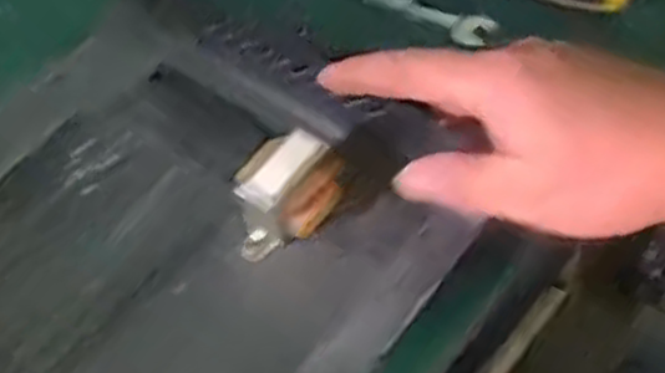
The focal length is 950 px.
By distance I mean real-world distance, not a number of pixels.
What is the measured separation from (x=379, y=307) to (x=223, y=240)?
7.0 cm

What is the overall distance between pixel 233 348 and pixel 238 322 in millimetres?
11

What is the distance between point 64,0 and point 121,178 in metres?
0.12

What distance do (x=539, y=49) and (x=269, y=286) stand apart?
142 millimetres

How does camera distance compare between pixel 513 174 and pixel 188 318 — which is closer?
pixel 513 174

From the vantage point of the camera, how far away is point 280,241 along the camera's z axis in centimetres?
39.0

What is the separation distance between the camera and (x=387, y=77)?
1.160ft

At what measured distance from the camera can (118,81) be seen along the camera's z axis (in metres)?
0.45

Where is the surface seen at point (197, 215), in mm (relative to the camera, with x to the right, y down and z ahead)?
(-55, 12, 398)

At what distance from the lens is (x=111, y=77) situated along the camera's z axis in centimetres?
45.0

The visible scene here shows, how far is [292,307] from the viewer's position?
1.236 feet

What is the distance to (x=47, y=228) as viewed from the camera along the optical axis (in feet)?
1.34

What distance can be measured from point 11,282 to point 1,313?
1.3 centimetres

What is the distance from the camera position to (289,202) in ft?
1.21

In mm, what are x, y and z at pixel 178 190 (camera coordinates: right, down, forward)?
(-64, 2, 407)

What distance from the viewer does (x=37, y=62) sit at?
18.08 inches

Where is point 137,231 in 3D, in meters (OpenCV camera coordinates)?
(-0.079, 0.018, 0.400)

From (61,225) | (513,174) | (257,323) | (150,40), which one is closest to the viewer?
(513,174)

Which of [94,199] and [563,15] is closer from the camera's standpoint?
[94,199]

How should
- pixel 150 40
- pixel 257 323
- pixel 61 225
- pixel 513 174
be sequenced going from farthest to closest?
pixel 150 40 > pixel 61 225 > pixel 257 323 > pixel 513 174

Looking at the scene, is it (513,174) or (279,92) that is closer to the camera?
(513,174)

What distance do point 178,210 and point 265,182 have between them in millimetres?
51

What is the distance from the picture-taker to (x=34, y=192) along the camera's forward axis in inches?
16.54
